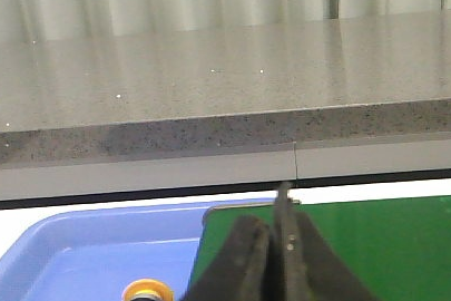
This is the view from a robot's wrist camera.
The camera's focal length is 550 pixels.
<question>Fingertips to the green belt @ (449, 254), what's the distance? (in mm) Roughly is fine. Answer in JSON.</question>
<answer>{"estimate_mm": 273}</answer>
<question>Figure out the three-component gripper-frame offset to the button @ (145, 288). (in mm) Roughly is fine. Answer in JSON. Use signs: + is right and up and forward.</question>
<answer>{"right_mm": -89, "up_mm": -183, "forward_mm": 243}</answer>
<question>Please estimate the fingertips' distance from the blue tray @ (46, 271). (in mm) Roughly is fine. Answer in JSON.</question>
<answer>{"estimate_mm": 434}</answer>
